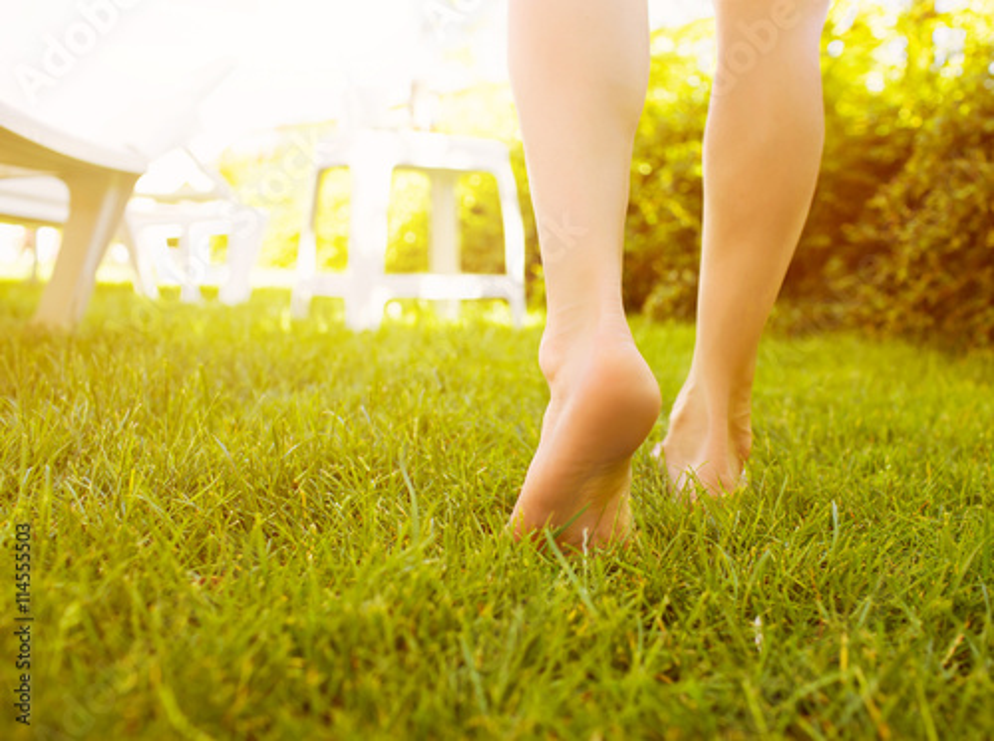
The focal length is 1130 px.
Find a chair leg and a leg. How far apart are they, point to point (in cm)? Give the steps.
Chair leg: at (368, 239), depth ~ 240.9 cm
Leg: at (84, 245), depth ~ 191.5 cm
Offset in the image plane ~ 43.2 cm
Depth offset = 240.9 - 191.5 = 49.4 cm
Total distance = sqrt(offset in the image plane**2 + depth offset**2) = sqrt(43.2**2 + 49.4**2) = 65.6 cm
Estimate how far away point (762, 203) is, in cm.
118.6
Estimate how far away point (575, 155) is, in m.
1.049
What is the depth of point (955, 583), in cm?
97.5
